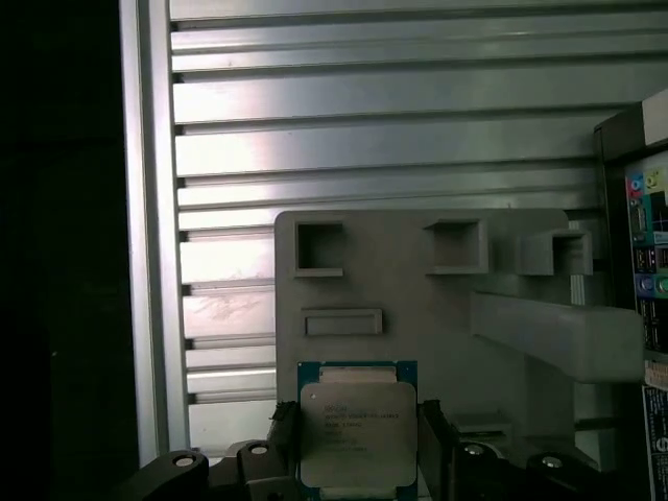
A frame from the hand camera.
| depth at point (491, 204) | 31.1 cm |
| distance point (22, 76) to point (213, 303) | 122.4 cm |
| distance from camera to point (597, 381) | 16.4 cm |
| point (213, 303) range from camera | 30.5 cm |
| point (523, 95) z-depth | 31.3 cm |
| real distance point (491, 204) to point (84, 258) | 114.3 cm |
